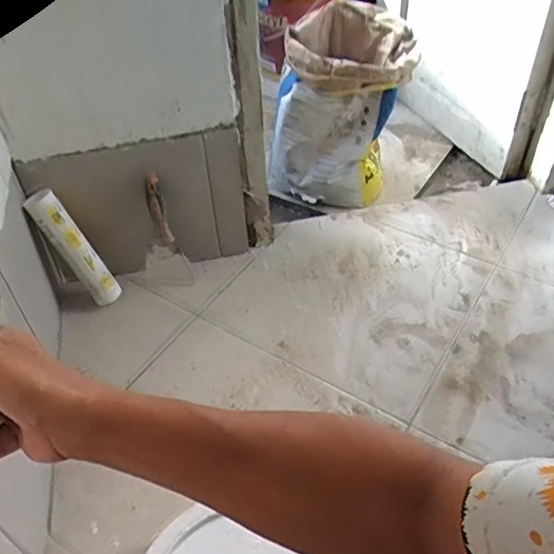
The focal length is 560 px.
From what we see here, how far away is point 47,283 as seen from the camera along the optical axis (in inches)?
38.62

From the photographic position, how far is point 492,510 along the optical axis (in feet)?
0.953

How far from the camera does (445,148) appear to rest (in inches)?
58.88

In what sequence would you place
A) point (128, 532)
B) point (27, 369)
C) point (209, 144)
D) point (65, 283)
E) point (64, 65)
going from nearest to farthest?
point (27, 369) → point (128, 532) → point (64, 65) → point (209, 144) → point (65, 283)

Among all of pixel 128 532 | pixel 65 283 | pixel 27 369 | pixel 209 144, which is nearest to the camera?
pixel 27 369

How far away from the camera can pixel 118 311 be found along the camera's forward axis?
105.0 centimetres

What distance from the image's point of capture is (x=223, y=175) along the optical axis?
1020 mm

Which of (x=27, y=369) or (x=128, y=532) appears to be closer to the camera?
(x=27, y=369)

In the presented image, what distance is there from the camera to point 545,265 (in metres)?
1.116

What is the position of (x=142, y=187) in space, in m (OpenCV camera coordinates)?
(-0.233, -0.154, 0.973)

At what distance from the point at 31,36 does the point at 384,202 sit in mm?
825

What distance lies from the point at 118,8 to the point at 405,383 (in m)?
0.704

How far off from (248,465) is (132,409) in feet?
0.268

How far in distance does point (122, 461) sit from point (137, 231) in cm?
71.0

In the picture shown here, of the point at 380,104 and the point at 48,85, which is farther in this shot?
the point at 380,104

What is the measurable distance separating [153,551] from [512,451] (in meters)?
0.526

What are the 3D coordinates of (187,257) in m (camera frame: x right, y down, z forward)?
(-0.176, -0.038, 1.099)

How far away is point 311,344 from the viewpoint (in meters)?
0.960

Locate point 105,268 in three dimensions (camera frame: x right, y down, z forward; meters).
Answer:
(-0.311, -0.016, 1.017)

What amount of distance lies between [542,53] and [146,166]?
0.853m

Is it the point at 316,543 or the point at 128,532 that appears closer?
the point at 316,543

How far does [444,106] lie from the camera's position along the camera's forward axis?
1.521 meters

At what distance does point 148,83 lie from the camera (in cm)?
86.0
